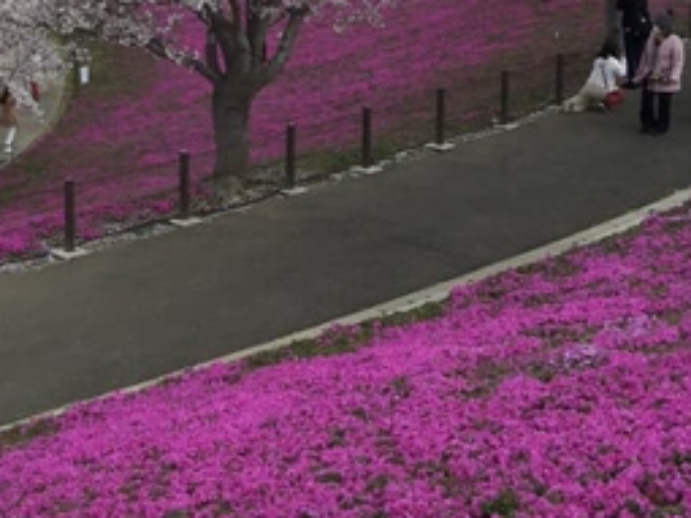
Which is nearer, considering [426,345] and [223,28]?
[426,345]

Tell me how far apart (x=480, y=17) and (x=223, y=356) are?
22.8 m

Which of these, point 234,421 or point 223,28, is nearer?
point 234,421

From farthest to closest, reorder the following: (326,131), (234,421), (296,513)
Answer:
(326,131)
(234,421)
(296,513)

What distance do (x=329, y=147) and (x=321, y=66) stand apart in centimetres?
1185

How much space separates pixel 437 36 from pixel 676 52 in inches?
565

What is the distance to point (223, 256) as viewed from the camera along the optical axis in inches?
565

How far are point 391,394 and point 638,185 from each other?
26.6 ft

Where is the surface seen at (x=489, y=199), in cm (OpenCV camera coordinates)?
(171, -73, 1579)

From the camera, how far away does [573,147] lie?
17800mm

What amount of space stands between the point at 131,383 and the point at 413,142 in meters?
8.97

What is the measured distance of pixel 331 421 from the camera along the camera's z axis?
8231 millimetres

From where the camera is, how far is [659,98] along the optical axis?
1785 cm

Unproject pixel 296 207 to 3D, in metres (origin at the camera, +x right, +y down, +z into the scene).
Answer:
(-0.61, -0.64, 16.10)

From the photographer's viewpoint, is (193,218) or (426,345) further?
(193,218)

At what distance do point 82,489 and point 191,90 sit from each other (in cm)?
2268

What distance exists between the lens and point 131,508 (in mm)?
7428

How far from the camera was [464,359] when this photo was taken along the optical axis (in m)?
9.32

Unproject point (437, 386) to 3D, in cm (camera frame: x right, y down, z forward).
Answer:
(58, 81, 862)

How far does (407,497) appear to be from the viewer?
22.2 ft

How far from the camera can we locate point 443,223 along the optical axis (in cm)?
1503

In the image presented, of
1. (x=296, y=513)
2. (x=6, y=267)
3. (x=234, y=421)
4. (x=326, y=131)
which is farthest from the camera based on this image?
(x=326, y=131)

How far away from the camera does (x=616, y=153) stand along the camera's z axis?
17.4 m
